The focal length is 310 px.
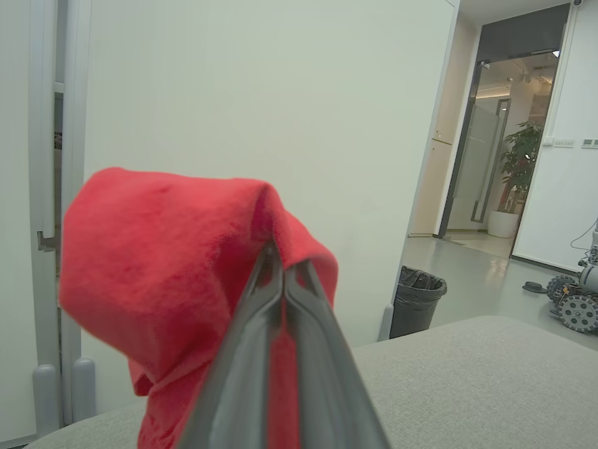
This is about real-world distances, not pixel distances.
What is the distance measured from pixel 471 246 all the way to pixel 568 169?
1202mm

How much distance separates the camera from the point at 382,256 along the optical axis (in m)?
1.06

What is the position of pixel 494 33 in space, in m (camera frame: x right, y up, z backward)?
(2.449, 2.393, -3.934)

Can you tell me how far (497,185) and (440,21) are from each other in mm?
4016

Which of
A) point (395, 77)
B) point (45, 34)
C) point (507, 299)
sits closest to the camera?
point (45, 34)

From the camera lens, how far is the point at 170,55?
562 mm

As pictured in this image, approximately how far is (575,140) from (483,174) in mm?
1259

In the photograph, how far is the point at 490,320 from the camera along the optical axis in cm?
76.8

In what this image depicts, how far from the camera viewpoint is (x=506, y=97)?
4180 millimetres

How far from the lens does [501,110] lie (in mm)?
4204

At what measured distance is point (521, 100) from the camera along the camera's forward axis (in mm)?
4061

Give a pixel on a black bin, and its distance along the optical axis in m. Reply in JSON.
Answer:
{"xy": [417, 299], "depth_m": 1.150}

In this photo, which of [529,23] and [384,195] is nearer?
[384,195]

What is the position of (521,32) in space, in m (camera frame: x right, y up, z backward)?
(2.598, 2.246, -3.681)

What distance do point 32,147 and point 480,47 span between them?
5.05m

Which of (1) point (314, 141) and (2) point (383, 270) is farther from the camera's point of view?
(2) point (383, 270)

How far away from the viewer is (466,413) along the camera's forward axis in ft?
1.40

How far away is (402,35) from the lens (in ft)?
2.92
